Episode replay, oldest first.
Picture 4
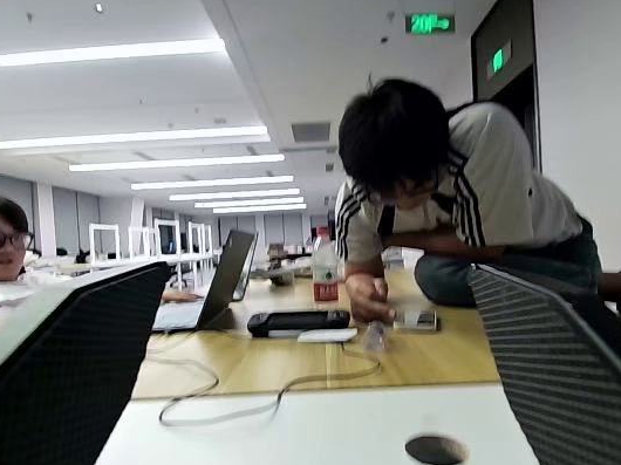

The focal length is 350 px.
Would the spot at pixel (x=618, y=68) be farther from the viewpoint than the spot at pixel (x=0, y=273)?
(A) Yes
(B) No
A
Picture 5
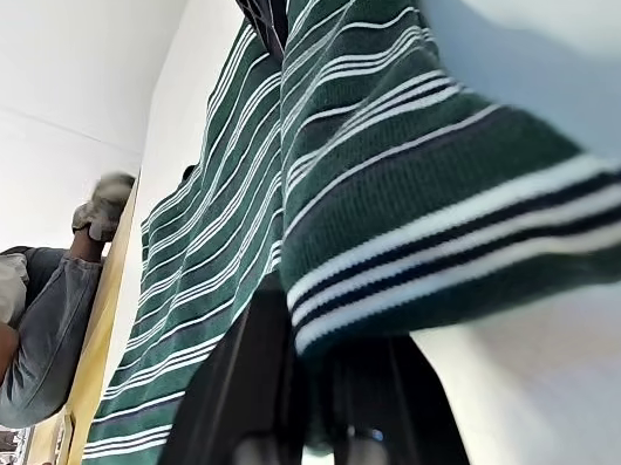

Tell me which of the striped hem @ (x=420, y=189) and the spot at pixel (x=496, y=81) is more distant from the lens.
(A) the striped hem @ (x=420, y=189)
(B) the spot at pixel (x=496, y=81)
B
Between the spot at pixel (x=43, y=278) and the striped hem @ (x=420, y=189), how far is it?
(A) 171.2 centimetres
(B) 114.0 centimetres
B
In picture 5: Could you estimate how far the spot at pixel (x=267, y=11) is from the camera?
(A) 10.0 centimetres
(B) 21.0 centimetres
B
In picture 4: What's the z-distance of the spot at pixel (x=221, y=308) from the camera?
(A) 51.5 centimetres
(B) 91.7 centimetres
B
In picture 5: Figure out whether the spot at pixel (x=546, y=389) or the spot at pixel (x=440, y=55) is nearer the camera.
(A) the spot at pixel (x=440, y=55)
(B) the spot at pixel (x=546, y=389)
B
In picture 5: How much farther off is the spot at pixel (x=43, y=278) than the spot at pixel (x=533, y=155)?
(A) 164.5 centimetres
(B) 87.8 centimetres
B
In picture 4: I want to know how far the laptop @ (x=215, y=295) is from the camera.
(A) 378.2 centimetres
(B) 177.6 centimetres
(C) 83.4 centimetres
C
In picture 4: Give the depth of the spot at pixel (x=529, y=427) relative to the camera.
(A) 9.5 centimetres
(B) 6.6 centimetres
B
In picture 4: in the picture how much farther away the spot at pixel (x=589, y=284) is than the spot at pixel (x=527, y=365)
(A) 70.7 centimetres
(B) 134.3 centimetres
A
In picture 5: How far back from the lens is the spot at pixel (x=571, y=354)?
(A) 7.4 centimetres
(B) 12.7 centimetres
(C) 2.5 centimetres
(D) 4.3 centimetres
A
